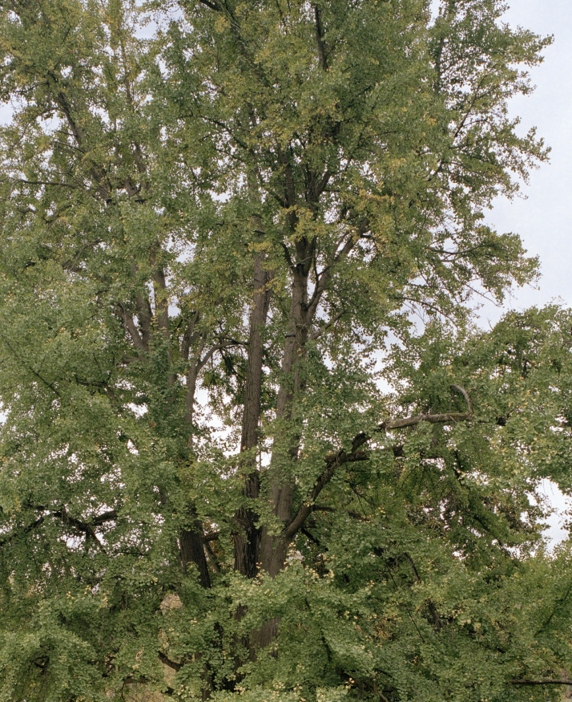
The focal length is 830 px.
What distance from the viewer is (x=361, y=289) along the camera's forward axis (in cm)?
1553

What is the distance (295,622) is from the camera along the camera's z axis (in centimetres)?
1250

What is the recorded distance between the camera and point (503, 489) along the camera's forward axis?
11836mm

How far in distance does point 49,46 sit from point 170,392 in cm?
654

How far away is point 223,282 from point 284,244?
1.24 meters

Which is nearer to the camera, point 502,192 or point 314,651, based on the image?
point 314,651

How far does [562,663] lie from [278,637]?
14.1 feet

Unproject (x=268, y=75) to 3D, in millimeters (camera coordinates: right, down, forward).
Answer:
(-276, -4439, 13077)

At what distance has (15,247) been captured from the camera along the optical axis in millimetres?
14028

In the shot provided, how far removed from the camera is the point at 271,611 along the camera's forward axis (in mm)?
11964

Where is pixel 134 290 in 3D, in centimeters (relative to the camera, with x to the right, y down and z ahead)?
(-266, -108, 1448)

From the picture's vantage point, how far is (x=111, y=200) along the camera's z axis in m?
15.4

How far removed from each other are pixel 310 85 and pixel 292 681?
8360 millimetres

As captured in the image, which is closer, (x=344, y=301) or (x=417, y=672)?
(x=417, y=672)

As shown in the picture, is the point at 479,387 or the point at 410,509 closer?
the point at 479,387

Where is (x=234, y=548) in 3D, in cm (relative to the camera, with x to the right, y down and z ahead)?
(-95, 355, 1541)

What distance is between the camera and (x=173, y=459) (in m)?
13.6

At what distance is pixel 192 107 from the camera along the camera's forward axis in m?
14.0

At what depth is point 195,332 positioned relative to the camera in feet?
53.9

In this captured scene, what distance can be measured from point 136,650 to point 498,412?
6.19m

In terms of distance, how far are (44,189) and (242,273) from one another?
507cm
